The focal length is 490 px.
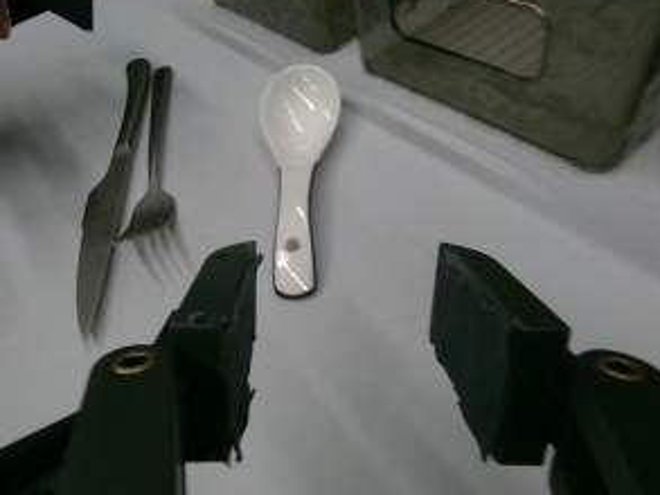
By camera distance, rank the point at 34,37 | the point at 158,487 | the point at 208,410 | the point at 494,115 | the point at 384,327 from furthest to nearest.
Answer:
the point at 34,37, the point at 494,115, the point at 384,327, the point at 208,410, the point at 158,487

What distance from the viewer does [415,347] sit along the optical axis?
172 mm

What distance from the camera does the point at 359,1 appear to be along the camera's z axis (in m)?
0.254

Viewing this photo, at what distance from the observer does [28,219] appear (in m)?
0.255

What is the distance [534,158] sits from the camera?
21.9 cm

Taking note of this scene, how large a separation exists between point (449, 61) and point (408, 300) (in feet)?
0.388

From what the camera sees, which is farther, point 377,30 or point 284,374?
point 377,30

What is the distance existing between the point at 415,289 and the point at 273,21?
0.765 feet

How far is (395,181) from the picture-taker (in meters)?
0.226

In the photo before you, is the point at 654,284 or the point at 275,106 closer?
the point at 654,284

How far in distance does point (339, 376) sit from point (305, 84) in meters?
0.155

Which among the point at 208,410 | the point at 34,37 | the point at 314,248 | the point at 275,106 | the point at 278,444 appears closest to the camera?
the point at 208,410

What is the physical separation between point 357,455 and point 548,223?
115mm

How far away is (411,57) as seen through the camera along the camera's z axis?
24.9cm

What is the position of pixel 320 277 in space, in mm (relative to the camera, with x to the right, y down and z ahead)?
(-4, 12, 198)

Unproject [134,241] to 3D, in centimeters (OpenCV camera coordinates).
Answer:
(-9.5, -0.3, 23.0)

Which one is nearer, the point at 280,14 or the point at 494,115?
the point at 494,115

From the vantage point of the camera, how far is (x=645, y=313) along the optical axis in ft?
0.547

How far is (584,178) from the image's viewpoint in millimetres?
207

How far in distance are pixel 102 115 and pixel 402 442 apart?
10.80 inches

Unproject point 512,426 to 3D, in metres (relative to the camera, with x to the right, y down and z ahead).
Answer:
(0.027, 0.027, 0.075)

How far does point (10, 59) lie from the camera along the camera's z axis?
1.290 feet

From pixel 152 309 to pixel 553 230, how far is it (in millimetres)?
164
